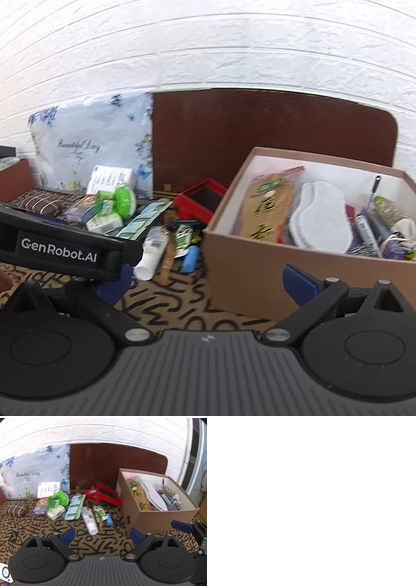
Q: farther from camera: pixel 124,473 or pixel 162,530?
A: pixel 124,473
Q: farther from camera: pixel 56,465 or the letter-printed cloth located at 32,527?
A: pixel 56,465
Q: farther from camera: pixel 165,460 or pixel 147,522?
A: pixel 165,460
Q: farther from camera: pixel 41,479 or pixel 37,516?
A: pixel 41,479
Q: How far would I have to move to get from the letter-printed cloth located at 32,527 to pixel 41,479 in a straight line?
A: approx. 24cm
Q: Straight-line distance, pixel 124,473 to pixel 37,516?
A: approx. 40cm
